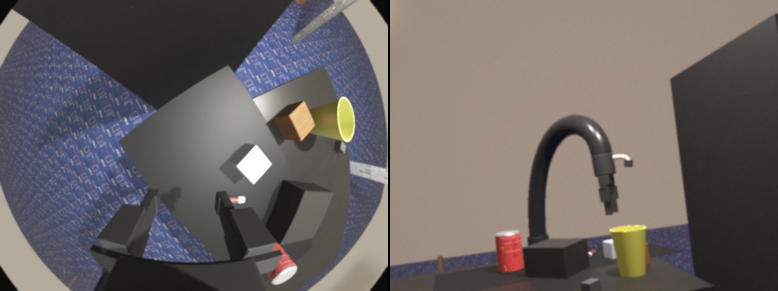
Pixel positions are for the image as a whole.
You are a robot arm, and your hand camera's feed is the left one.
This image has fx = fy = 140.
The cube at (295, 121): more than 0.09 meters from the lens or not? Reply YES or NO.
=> YES
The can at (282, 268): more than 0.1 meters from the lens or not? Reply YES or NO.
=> YES
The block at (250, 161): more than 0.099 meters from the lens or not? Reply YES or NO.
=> YES
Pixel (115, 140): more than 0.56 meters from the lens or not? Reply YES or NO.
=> YES
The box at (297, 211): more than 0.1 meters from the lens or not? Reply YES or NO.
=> YES
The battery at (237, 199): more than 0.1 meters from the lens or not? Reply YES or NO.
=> YES
